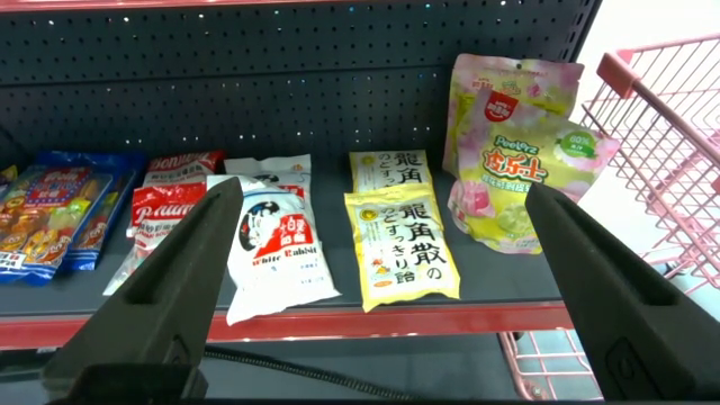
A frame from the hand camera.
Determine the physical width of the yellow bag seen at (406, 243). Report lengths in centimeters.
Close to 10.4 centimeters.
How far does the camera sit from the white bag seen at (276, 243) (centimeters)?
40.7 centimeters from the camera.
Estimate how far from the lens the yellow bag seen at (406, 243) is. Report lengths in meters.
Approximately 0.434 meters.
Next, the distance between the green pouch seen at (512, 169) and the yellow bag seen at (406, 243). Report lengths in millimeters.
Roughly 141 millimeters.
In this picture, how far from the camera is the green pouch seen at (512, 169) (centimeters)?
It's roughly 39.0 centimeters from the lens.
